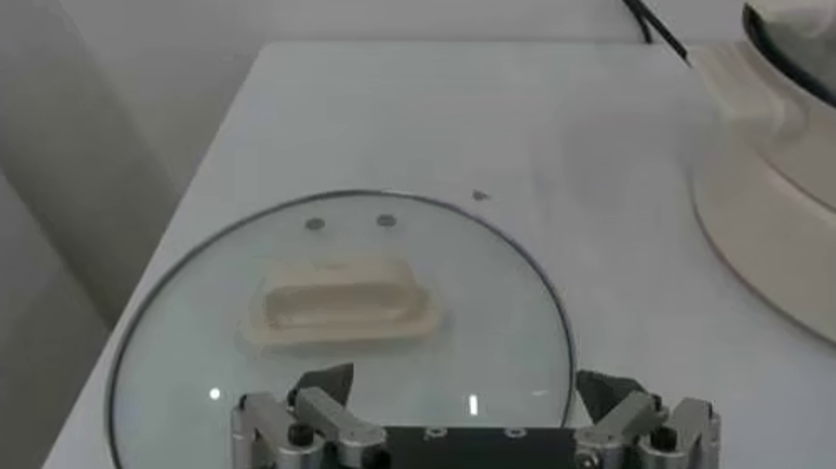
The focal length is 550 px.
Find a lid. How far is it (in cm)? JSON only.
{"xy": [473, 371], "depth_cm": 33.8}
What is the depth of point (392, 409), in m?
0.320
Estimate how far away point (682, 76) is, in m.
0.593
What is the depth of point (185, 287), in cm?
38.2
